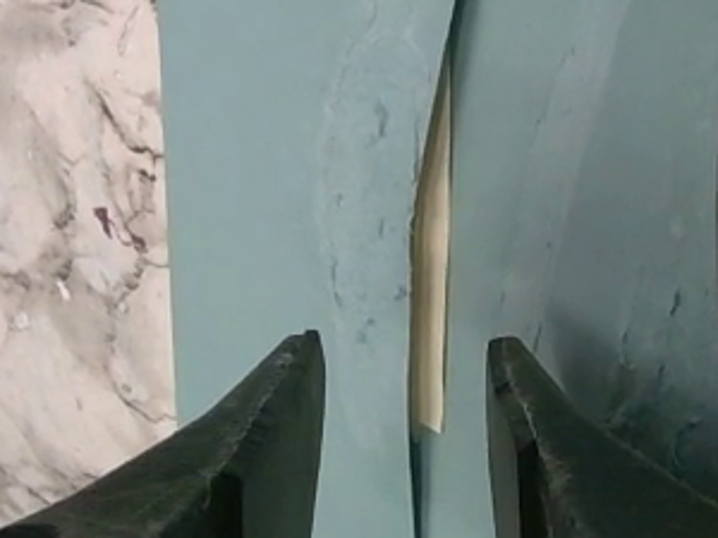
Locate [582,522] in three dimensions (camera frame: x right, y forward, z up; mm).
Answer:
(18, 75, -21)

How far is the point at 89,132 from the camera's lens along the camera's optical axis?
10.13 inches

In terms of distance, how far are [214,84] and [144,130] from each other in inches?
1.51

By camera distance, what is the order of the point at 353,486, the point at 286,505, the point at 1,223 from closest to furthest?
the point at 286,505, the point at 353,486, the point at 1,223

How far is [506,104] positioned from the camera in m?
0.151

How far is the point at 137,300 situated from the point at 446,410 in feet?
0.386

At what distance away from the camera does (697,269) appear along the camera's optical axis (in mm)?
124

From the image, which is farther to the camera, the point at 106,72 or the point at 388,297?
the point at 106,72

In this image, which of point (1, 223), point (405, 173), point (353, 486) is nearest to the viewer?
point (405, 173)

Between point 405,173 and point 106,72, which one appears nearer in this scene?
point 405,173

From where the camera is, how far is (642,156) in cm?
13.3

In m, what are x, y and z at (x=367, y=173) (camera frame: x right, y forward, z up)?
(0.002, 0.179, 0.018)

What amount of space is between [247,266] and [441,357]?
0.059 meters

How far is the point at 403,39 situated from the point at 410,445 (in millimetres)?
84

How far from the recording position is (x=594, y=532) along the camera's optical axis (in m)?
0.073

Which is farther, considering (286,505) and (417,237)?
(417,237)

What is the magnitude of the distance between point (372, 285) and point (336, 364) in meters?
0.026

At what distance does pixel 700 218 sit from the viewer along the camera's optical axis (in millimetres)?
123

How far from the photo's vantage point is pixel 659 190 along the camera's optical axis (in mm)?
131

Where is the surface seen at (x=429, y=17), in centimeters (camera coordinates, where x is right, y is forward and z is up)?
(1.2, 15.4, 4.2)

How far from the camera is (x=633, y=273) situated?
138mm

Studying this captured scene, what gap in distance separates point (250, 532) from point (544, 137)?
3.18 inches

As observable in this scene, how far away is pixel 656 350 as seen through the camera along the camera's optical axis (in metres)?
0.133
